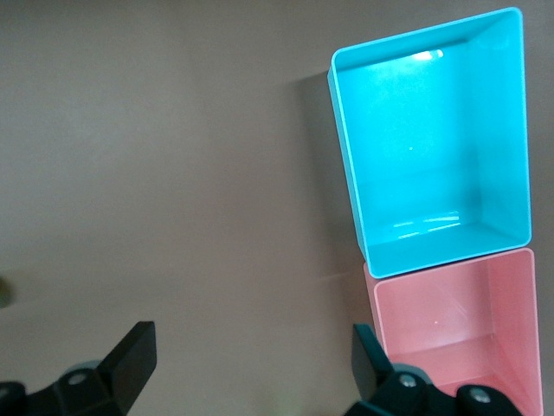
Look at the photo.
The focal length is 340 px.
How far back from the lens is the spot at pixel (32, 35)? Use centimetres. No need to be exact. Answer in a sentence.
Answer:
Relative to the camera, the spot at pixel (32, 35) sits at a depth of 49 centimetres.
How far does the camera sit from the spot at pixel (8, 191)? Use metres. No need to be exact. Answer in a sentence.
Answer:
From the lens, the spot at pixel (8, 191) is about 0.55 metres away.
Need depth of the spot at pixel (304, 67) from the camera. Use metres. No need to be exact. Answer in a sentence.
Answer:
Along the camera's viewing axis, the spot at pixel (304, 67) is 0.51 metres out.
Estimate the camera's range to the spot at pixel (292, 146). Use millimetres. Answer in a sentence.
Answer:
The camera sees the spot at pixel (292, 146) at a depth of 541 millimetres.
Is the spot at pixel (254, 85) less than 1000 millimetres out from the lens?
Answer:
Yep
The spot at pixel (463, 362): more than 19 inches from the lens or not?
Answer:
Yep
